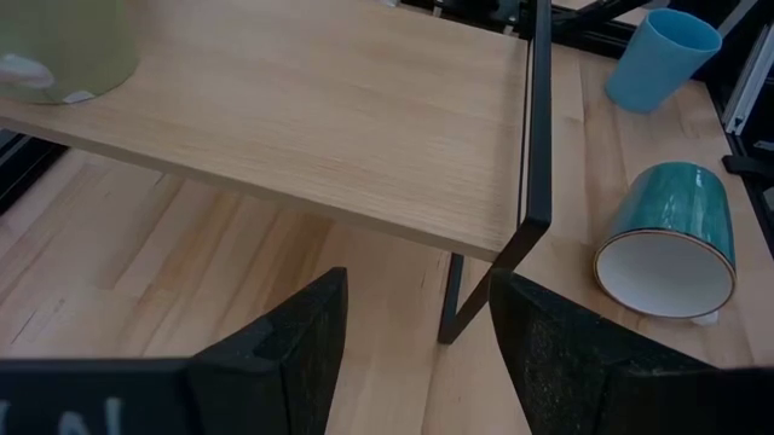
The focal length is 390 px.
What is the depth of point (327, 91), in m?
0.242
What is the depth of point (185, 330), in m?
0.294
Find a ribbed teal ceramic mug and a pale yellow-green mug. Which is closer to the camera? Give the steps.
Ribbed teal ceramic mug: at (665, 266), depth ≈ 31.7 cm
Pale yellow-green mug: at (68, 54), depth ≈ 19.0 cm
Compare the depths: 19.0 < 31.7
Answer: pale yellow-green mug
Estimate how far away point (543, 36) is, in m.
0.255
